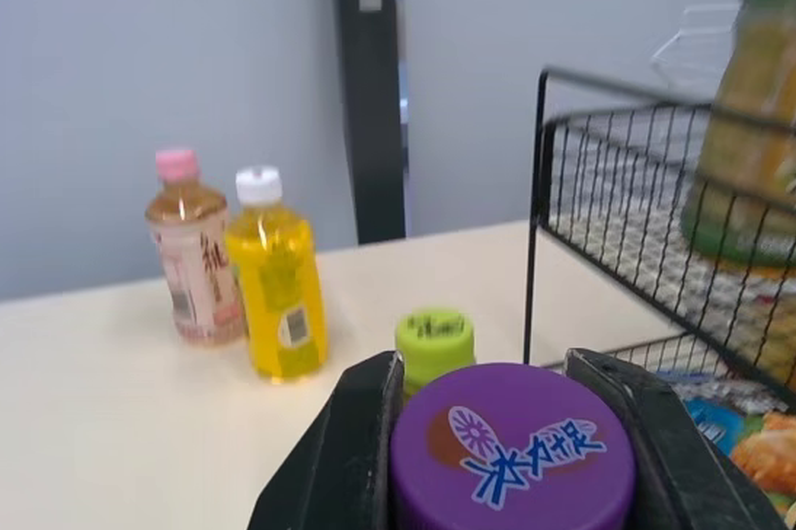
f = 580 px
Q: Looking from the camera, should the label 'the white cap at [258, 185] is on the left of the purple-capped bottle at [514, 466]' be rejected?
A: No
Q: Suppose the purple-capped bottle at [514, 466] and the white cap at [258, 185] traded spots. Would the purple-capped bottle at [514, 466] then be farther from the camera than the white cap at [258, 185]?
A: Yes
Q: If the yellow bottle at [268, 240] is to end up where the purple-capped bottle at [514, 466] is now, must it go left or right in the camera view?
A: Right
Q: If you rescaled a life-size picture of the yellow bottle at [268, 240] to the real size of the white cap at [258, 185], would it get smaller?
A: Yes
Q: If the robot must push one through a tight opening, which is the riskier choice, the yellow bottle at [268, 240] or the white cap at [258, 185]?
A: The yellow bottle
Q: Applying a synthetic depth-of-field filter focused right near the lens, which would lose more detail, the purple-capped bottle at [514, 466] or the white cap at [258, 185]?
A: The white cap
